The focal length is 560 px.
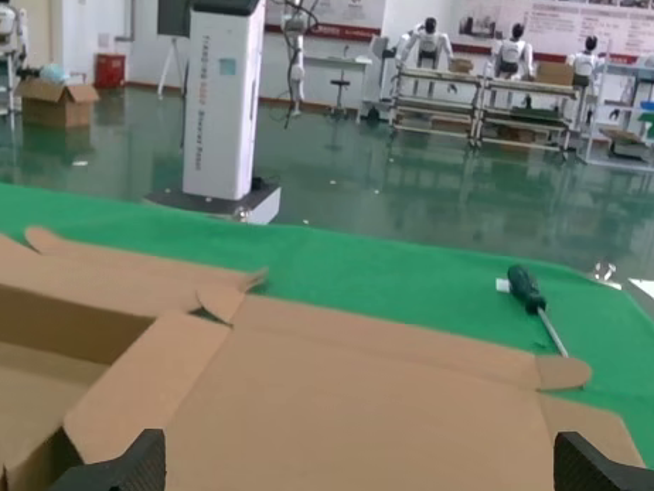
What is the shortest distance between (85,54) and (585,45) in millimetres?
5670

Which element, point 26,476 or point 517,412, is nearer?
point 26,476

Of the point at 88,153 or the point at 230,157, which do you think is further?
the point at 88,153

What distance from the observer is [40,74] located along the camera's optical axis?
5086 mm

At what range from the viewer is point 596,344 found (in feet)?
1.98

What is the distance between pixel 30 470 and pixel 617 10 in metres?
7.03

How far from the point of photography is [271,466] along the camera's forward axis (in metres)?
0.34

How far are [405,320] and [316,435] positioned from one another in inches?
10.11

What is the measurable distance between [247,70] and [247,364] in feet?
7.22

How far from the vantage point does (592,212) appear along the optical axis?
4085 mm

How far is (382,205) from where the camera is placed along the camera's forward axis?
3773mm

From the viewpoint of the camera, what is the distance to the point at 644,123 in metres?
5.57

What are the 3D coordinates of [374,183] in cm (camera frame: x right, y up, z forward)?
(36.0, 47.8, 423.3)

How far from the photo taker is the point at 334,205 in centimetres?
367.2

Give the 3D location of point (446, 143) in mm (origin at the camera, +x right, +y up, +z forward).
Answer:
(1250, 1070, 5785)

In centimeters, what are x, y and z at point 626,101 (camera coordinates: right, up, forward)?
(313.2, 151.2, 574.1)

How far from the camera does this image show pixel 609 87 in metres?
5.77

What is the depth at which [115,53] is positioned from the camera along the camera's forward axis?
21.881 ft

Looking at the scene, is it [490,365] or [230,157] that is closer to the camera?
[490,365]

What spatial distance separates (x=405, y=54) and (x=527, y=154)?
1674 mm

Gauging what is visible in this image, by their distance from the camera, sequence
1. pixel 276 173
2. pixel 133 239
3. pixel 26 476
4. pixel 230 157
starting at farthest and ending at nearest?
pixel 276 173
pixel 230 157
pixel 133 239
pixel 26 476

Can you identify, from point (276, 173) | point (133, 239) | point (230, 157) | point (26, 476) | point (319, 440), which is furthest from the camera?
point (276, 173)

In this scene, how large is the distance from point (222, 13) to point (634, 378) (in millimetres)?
2267
